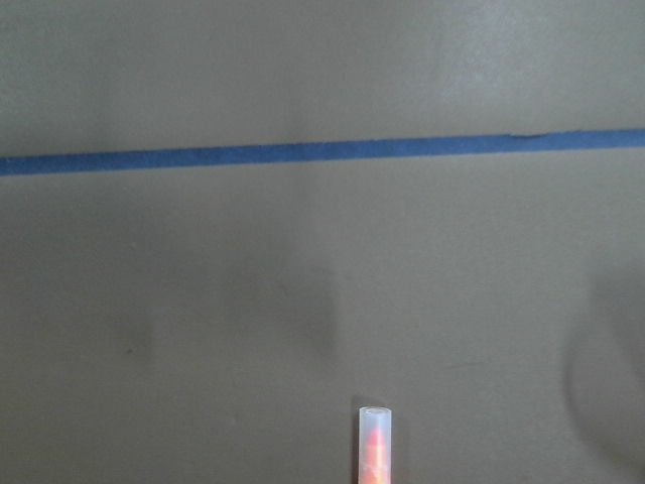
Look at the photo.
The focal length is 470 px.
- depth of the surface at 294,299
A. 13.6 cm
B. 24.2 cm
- B.
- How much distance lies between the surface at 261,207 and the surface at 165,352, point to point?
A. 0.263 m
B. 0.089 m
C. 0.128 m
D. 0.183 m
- B.
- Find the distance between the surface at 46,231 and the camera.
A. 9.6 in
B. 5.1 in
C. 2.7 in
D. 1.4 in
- A.
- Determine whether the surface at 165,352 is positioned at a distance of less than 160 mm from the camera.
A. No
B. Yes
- A.
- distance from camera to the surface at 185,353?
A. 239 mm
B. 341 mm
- A.
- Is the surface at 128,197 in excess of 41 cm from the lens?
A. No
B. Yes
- A.
